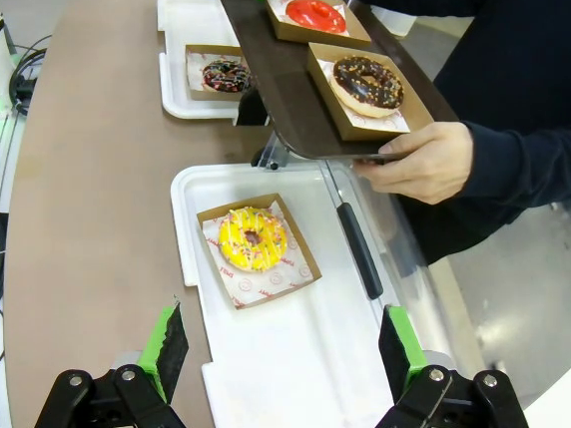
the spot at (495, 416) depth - 7.0 centimeters.
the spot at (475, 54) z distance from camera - 51.1 centimeters.
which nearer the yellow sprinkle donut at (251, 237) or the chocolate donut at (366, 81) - The chocolate donut.
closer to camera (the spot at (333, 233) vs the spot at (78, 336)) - The spot at (78, 336).
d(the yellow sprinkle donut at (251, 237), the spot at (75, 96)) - 42.0 centimeters.
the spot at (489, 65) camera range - 48.5 centimeters.
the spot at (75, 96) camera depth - 55.4 centimeters.
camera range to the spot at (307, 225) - 54.5 centimeters.
